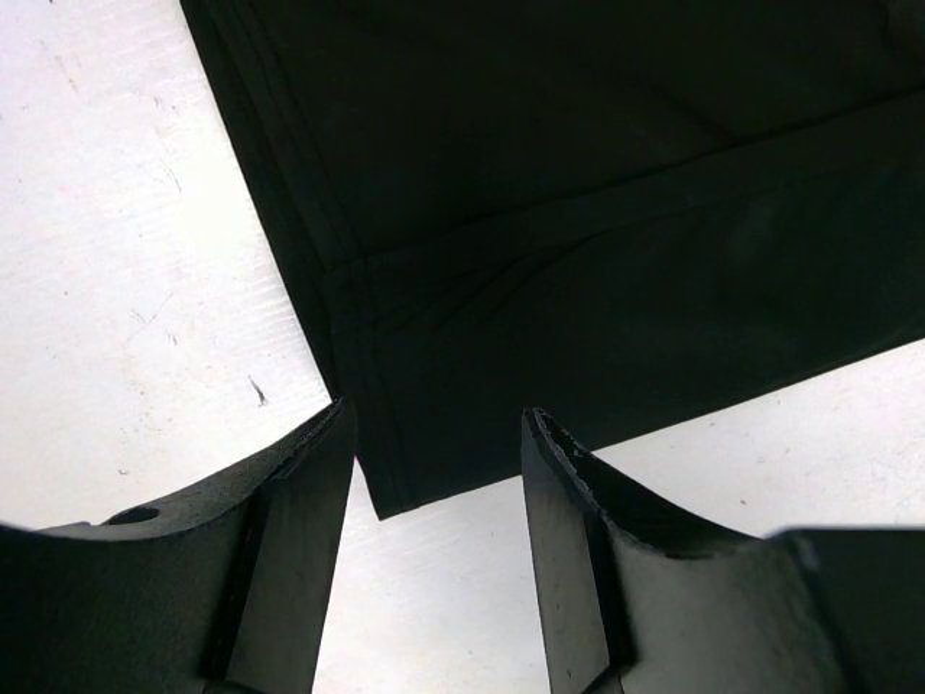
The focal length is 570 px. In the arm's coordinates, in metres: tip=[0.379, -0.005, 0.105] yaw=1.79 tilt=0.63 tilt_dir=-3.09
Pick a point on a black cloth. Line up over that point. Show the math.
Black cloth: pixel (627, 217)
Going straight down, the gripper lands at: (422, 336)
Gap right in the picture ≈ 0.086 m
Gap up in the picture ≈ 0.049 m
Picture right, in the arm's axes = (cos(yaw), sin(yaw)) = (cos(1.79), sin(1.79)) = (-0.217, 0.976)
Picture up, in the arm's axes = (-sin(yaw), cos(yaw)) = (-0.976, -0.217)
Move = gap right × picture right + gap up × picture up = 0.086 × (-0.217, 0.976) + 0.049 × (-0.976, -0.217) = (-0.066, 0.073) m
New position = tip + move = (0.379, -0.005) + (-0.066, 0.073) = (0.313, 0.068) m
Distance to move = √((-0.066)² + 0.073²) = 0.098 m
Lined up before moving (within 0.02 m)? 0.098 ≥ 0.02, so no
